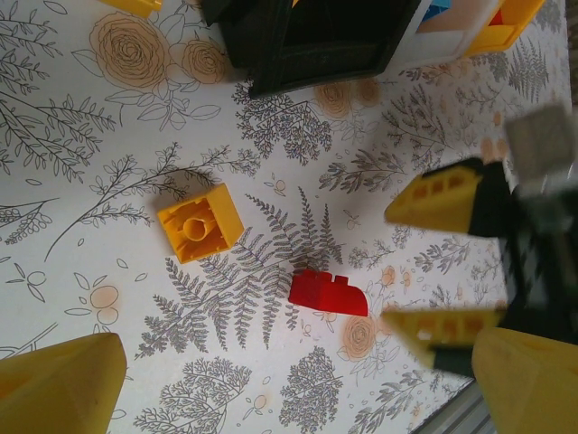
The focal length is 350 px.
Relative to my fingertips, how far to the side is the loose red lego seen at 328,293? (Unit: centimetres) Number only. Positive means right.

+2.1

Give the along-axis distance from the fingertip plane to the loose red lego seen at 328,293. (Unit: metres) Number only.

0.113

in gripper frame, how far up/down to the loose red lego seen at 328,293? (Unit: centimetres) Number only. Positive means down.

+7.0

